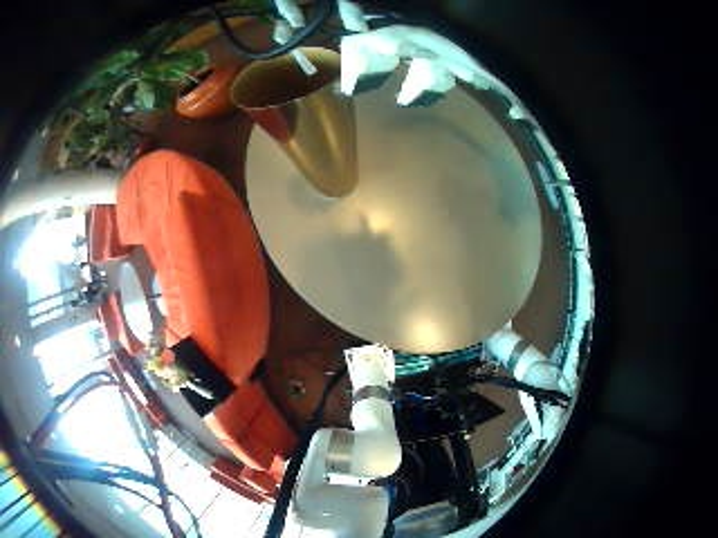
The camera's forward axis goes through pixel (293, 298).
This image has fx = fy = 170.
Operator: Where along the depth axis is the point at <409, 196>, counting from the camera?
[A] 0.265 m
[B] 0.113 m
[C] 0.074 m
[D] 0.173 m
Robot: [A]
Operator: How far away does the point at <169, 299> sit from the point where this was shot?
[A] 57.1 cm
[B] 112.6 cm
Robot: [B]
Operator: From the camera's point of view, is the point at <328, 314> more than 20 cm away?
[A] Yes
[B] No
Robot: [A]
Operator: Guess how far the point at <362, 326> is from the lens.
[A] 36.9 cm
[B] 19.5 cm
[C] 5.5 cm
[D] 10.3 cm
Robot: [A]
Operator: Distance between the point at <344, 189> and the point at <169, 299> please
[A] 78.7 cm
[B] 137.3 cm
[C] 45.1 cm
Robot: [B]
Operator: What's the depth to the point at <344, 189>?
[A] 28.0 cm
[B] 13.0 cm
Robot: [A]
